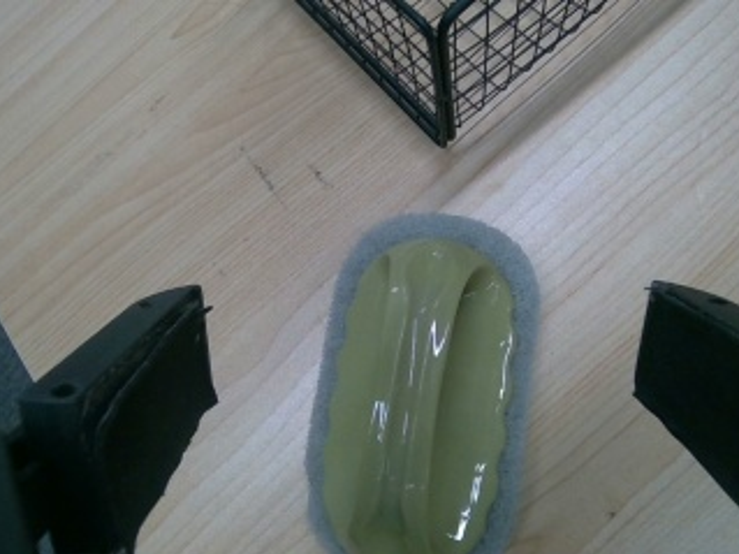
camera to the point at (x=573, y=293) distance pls approx. 202 millimetres
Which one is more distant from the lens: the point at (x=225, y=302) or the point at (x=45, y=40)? the point at (x=45, y=40)
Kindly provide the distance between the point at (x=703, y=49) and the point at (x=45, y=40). approx. 342 millimetres
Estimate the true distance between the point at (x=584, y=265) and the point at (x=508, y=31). approx. 115 millimetres
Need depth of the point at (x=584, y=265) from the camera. approx. 203 millimetres
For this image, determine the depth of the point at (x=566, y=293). approx. 203 millimetres
